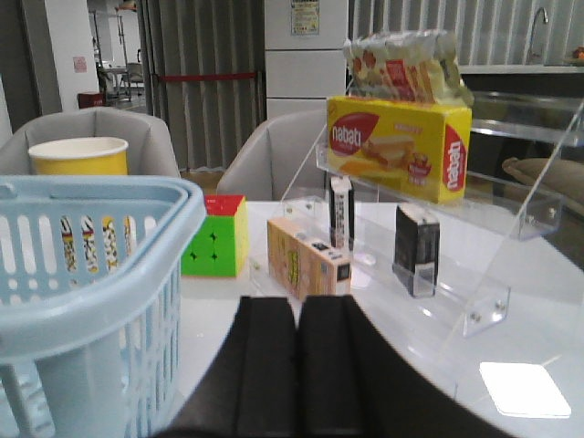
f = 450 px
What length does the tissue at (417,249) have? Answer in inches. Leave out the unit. 3.4
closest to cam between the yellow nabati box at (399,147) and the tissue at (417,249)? tissue
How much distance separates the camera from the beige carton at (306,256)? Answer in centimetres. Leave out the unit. 51.2
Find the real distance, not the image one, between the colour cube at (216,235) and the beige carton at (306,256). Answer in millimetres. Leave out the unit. 148
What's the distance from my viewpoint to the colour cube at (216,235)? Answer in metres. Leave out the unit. 0.600
